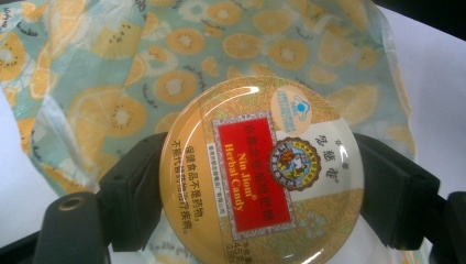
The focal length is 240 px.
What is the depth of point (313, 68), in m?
0.278
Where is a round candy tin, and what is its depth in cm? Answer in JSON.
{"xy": [263, 177], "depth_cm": 7.0}
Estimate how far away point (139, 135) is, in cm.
22.7
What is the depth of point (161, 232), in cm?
18.7
